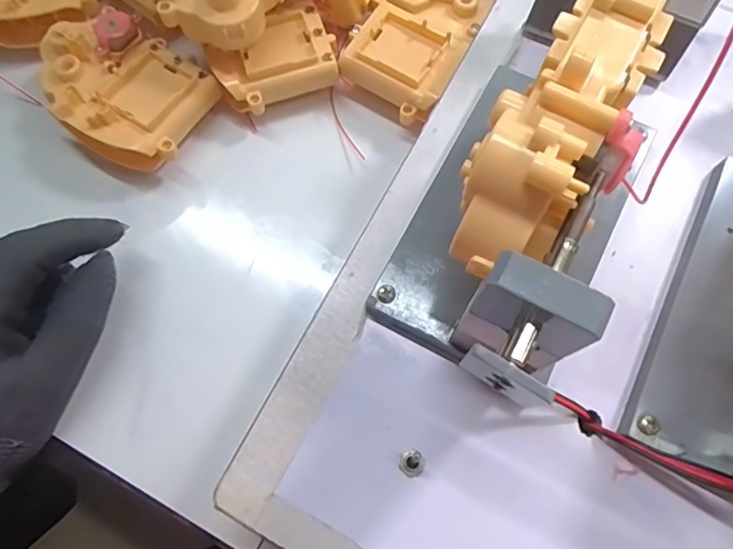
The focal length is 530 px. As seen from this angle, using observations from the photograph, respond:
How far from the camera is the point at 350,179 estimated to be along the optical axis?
11.74 inches

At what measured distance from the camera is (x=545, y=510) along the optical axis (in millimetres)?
181

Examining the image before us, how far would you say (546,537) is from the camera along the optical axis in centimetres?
17.9

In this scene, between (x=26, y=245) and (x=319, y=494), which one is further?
(x=26, y=245)

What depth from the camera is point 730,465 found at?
175mm

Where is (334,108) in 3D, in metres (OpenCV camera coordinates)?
(-0.019, -0.098, 0.313)

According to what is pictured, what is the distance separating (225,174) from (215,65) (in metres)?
0.059

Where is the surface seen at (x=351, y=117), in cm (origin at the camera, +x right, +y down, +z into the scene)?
(-0.9, -9.2, 31.0)

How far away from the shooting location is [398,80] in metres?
0.283

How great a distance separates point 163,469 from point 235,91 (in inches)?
7.70

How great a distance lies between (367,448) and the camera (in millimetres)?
189

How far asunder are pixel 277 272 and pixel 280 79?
0.344ft

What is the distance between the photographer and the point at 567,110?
13.4 centimetres

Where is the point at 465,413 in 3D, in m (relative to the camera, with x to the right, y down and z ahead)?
(0.036, 0.050, 0.192)

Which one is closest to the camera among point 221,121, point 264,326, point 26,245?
point 26,245

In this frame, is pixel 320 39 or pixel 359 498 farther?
pixel 320 39

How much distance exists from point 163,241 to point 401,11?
182 mm

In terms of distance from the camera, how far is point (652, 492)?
18.2cm

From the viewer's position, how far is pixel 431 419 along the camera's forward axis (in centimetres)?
19.2

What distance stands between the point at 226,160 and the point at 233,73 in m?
0.047

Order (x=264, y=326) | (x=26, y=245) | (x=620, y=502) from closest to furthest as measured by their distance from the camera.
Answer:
(x=620, y=502)
(x=26, y=245)
(x=264, y=326)
